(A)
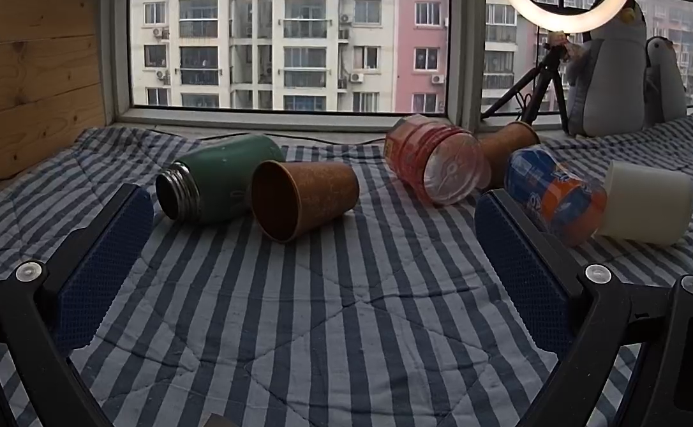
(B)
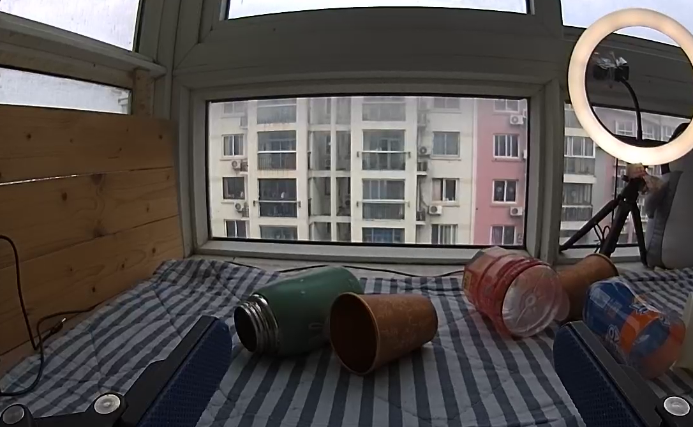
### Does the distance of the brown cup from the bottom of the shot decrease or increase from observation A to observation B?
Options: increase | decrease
decrease

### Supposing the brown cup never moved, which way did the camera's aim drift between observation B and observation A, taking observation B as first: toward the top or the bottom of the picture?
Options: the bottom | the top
the bottom

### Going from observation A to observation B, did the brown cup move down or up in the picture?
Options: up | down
down

